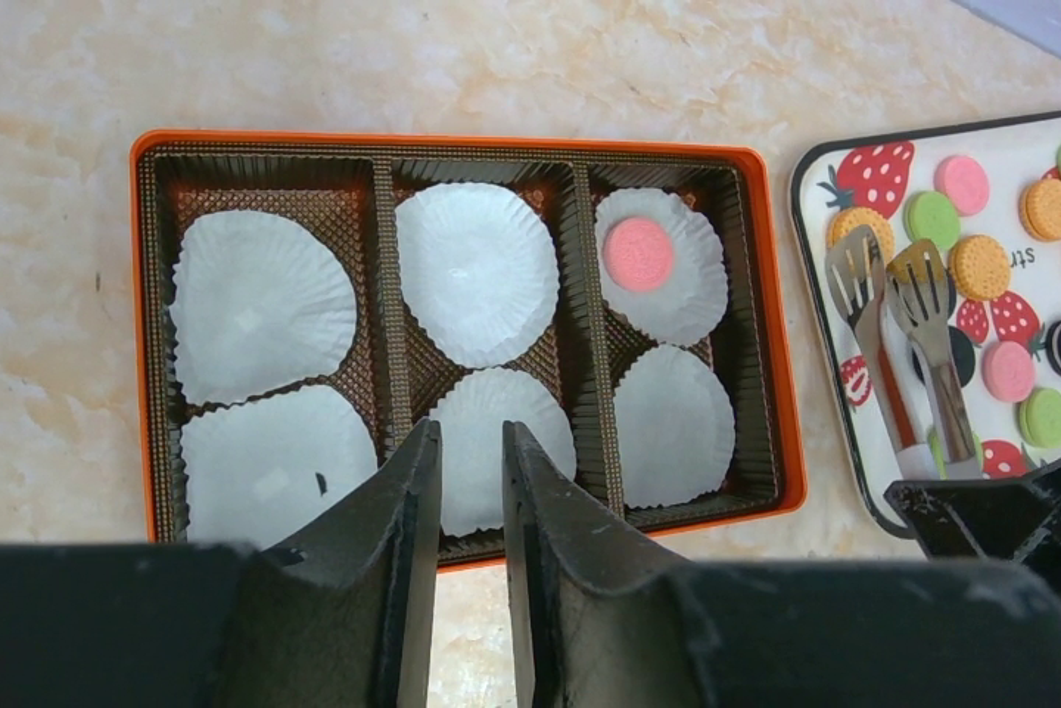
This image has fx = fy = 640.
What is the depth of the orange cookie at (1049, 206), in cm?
50.6
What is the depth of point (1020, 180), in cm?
48.6
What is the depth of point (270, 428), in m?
0.313
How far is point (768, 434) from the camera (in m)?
0.353
